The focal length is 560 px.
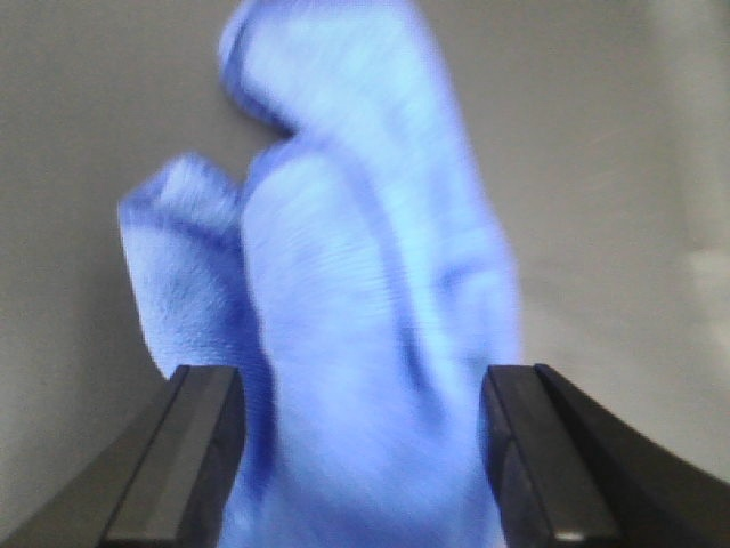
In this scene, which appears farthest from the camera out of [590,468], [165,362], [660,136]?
[660,136]

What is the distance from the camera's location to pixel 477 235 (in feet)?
0.719

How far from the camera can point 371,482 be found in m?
0.172

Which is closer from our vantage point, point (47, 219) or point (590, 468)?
point (590, 468)

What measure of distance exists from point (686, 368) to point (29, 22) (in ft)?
0.704

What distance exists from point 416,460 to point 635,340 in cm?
7.6

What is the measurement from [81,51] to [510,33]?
132 millimetres

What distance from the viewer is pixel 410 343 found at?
0.190 metres

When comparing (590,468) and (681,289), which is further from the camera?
(681,289)

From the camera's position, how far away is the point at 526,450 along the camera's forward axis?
0.086m

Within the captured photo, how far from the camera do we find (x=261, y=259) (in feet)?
0.545

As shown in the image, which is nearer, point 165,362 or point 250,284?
point 165,362

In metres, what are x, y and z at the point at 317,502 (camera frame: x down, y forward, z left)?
(0.070, 0.161, 0.014)

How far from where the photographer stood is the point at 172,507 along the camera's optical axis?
7.4 centimetres

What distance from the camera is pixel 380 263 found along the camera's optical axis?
0.185 metres

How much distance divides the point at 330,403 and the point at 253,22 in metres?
0.110

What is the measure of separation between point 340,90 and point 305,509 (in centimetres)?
12.4

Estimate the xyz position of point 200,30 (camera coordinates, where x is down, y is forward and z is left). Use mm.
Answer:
(-68, 173, 50)

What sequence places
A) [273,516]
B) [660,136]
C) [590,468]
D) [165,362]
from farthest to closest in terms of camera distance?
[660,136], [273,516], [165,362], [590,468]

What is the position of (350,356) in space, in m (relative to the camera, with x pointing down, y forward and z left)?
(0.031, 0.174, 0.005)

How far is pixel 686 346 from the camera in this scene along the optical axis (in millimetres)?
165

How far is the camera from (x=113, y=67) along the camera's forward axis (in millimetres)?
166

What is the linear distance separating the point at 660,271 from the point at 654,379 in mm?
32
